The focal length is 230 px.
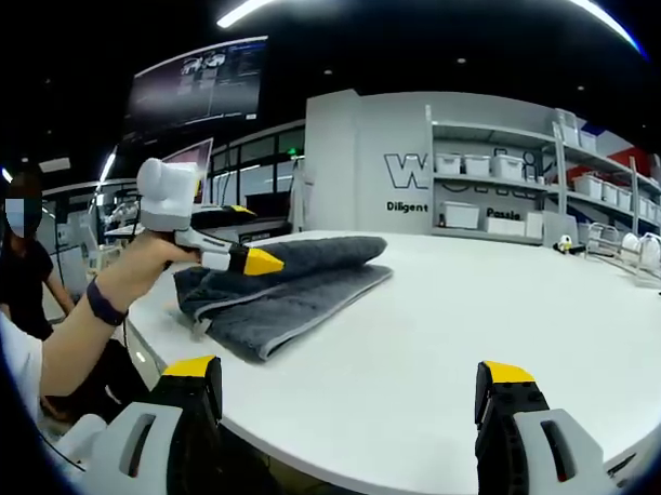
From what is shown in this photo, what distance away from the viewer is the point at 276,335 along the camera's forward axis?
0.205 metres

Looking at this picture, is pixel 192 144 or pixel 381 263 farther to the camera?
pixel 192 144

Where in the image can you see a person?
(28, 282)

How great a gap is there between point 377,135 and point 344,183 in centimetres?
82.1

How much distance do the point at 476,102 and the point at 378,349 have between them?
337.0 cm

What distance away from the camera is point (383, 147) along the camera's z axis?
2.772 metres

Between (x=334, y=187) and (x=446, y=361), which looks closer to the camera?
(x=446, y=361)

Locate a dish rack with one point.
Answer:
(623,248)

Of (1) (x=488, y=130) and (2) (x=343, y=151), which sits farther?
(2) (x=343, y=151)

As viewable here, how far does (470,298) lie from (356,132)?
2.947 m

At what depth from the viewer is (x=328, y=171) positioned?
2.918m

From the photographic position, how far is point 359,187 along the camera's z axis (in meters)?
2.999

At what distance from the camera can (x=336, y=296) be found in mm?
319

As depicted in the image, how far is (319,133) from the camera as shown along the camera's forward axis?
9.457ft

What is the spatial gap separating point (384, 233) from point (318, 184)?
2044 mm

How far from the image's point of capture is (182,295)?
262 millimetres

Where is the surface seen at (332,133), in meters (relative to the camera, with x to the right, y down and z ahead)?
(0.010, -1.542, 2.810)

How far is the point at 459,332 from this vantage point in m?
0.218

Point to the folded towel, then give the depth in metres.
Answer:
(281,284), 0.348 metres

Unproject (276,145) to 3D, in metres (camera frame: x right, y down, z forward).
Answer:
(-1.027, -1.914, 3.889)
